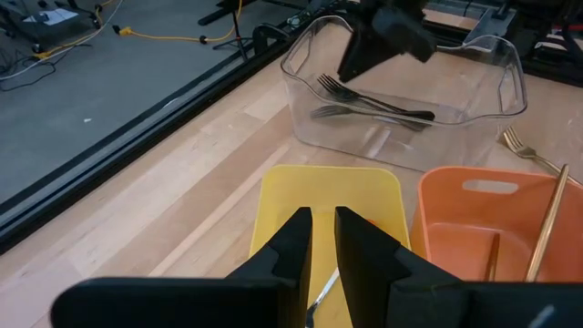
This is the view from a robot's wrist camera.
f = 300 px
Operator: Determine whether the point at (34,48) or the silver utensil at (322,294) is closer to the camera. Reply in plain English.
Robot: In the depth comparison of the point at (34,48) and the silver utensil at (322,294), the closer one is the silver utensil at (322,294).
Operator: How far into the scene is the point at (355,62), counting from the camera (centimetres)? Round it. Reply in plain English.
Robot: The camera sees the point at (355,62) at a depth of 33 centimetres.
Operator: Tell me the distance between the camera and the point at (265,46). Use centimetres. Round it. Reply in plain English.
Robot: Looking through the camera, the point at (265,46) is about 59 centimetres away.
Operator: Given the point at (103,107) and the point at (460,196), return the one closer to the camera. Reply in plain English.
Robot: Of the two, the point at (103,107) and the point at (460,196), the one nearest the camera is the point at (460,196).
